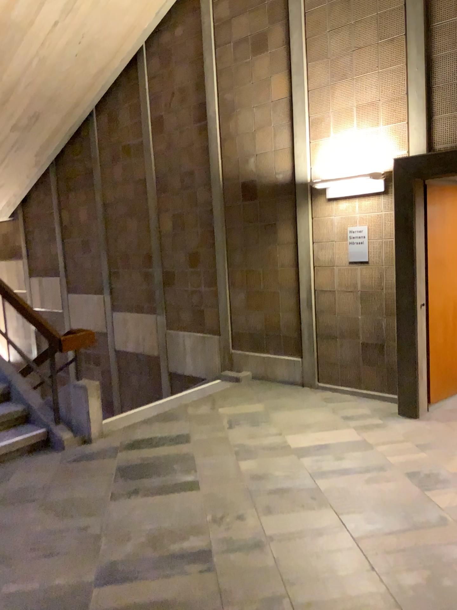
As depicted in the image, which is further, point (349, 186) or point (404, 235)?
point (349, 186)

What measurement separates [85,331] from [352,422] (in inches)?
97.2

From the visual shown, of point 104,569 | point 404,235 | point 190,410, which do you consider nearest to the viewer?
point 104,569

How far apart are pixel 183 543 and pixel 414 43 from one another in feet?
14.2

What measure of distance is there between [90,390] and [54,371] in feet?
1.17

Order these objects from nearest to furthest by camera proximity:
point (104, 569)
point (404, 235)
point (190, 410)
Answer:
point (104, 569), point (404, 235), point (190, 410)

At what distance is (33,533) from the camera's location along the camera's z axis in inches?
115

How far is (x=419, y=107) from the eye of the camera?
4.42 m

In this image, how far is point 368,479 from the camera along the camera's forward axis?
335 centimetres

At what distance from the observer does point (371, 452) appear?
148 inches

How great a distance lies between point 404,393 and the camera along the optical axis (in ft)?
14.9

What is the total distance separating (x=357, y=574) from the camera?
2.41 meters

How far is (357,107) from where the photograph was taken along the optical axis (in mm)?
4812

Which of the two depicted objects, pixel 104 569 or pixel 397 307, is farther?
pixel 397 307

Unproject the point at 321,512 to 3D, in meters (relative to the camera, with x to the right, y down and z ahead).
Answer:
(0.55, 1.26, 2.97)

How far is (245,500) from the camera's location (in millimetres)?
3168

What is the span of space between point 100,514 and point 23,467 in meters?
1.09

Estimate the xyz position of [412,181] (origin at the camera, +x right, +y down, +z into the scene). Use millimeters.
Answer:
(1590, -1010, 4367)

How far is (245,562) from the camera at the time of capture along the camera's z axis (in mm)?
2555

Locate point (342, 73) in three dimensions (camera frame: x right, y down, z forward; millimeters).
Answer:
(1106, -2151, 4855)

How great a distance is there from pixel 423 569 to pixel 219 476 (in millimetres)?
1473

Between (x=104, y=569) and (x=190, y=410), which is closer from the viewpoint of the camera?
(x=104, y=569)

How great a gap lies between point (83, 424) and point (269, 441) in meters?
1.59
